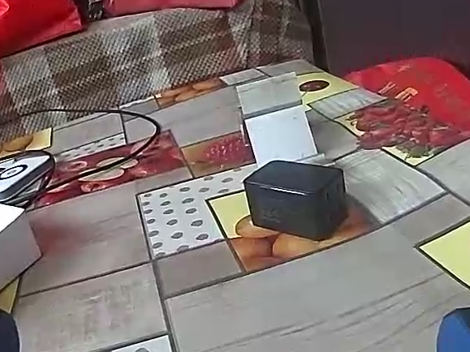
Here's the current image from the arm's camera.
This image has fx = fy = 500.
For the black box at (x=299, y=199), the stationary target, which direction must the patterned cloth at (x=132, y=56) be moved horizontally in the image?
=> Right.
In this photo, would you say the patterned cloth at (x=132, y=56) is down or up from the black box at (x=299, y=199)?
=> Up.
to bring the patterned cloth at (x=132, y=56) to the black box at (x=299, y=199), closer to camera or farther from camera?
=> Closer.
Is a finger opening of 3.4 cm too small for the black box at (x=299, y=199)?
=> Yes.
